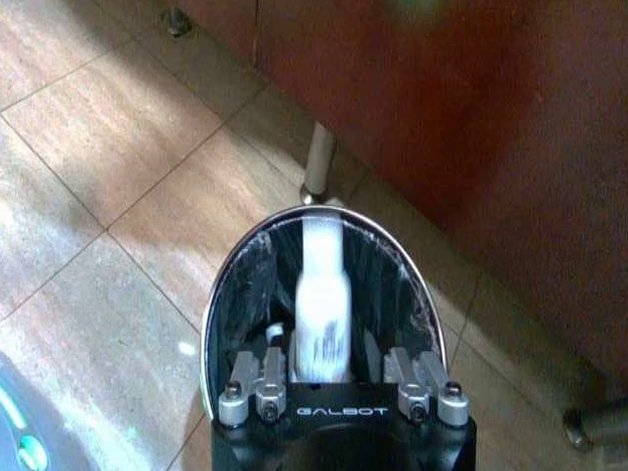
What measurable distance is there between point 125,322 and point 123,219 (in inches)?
6.04

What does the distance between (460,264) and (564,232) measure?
1.069 feet

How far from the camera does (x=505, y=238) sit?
1.350ft

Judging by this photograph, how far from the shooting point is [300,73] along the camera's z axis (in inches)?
19.02

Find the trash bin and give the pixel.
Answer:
(395, 257)

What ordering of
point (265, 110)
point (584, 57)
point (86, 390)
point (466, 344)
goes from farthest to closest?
point (265, 110) → point (466, 344) → point (86, 390) → point (584, 57)

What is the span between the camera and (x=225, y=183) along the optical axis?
67.7 centimetres

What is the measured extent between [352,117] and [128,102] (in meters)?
0.536

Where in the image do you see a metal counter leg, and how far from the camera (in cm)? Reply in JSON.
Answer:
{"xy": [317, 164], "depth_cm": 62.3}

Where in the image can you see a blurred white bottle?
(323, 295)

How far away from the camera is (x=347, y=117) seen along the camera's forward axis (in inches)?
18.58

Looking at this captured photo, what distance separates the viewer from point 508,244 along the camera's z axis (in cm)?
41.2

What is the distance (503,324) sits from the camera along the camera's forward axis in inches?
25.42

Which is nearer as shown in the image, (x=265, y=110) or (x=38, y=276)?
(x=38, y=276)

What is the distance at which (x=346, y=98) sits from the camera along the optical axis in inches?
18.04

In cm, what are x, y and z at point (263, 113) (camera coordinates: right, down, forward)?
(-11.9, -21.5, 77.3)

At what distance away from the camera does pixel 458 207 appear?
433mm

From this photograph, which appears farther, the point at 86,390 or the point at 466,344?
the point at 466,344

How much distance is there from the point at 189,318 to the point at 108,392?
139 mm

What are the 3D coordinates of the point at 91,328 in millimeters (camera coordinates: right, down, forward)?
(-361, 113, 527)
